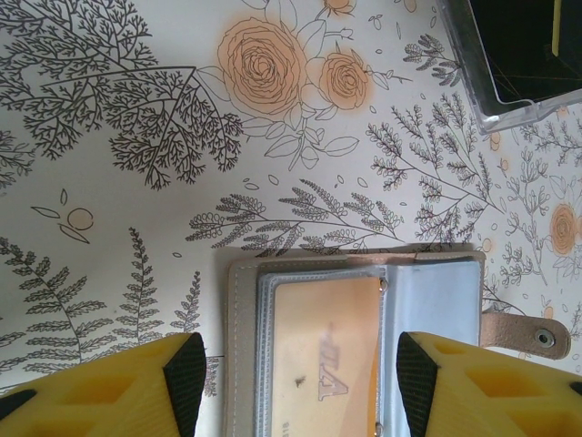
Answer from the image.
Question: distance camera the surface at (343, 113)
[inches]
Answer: Roughly 6.6 in

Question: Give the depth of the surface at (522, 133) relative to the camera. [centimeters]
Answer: Roughly 24.0 cm

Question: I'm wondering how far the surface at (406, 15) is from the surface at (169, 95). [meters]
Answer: Roughly 0.134 m

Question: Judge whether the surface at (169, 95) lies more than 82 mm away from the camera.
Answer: Yes

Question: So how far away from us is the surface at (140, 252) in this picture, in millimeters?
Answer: Roughly 125 mm

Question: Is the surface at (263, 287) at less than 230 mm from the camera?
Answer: Yes

